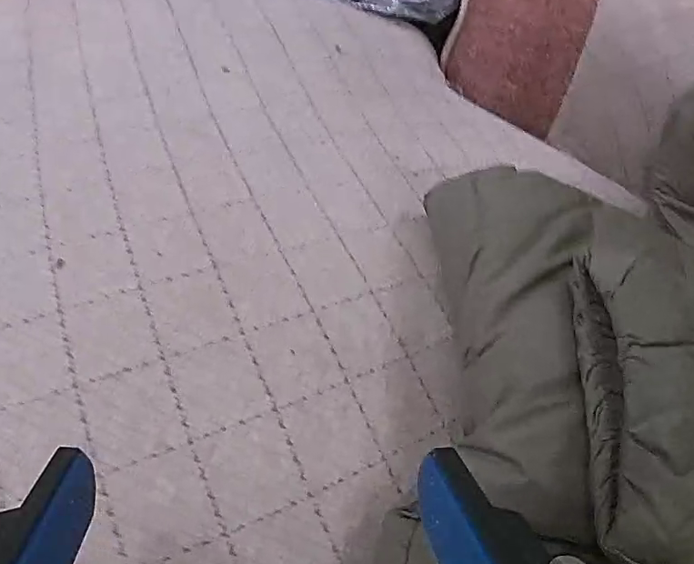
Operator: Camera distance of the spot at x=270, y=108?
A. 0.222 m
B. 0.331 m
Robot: B. 0.331 m
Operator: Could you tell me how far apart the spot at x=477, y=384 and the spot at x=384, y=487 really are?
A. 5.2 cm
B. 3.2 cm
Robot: A. 5.2 cm
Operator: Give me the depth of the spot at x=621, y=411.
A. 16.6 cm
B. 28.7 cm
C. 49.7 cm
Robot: A. 16.6 cm
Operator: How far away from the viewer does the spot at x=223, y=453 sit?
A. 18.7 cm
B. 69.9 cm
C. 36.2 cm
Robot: A. 18.7 cm
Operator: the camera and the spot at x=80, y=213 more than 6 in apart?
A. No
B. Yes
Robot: B. Yes
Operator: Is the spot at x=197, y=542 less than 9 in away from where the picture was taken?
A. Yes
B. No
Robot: A. Yes
